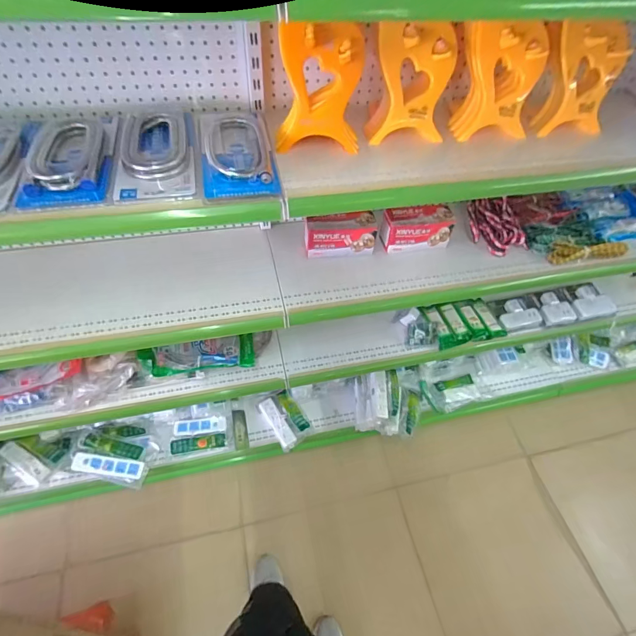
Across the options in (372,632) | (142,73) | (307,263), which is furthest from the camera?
(372,632)

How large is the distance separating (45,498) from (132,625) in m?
0.591

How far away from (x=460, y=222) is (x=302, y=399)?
944mm

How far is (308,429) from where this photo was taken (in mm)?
1587

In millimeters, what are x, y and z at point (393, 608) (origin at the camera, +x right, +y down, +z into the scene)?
(280, 1070, 1394)

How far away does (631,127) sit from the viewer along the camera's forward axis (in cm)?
110.7

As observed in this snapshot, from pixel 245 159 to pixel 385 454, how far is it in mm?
1431

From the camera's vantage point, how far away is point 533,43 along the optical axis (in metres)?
0.787

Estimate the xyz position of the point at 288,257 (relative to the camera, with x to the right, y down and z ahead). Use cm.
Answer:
(-8.6, -17.5, 109.4)

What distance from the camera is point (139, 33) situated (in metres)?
0.735

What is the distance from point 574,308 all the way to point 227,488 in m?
1.607

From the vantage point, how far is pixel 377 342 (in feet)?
4.519

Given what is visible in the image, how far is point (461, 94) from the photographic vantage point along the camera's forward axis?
95.4cm

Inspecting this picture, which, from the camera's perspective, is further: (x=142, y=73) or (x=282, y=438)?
(x=282, y=438)

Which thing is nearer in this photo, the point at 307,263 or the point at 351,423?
the point at 307,263

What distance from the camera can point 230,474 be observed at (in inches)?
64.96

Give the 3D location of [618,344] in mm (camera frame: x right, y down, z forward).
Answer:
(1574, 136, 1978)

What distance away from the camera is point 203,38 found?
763mm

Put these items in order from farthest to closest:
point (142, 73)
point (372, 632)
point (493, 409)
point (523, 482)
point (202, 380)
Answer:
point (493, 409), point (523, 482), point (372, 632), point (202, 380), point (142, 73)

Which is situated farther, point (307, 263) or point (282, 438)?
point (282, 438)

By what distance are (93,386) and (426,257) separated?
1039 millimetres

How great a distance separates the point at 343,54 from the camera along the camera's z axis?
0.694 meters

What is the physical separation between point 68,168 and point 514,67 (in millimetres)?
910
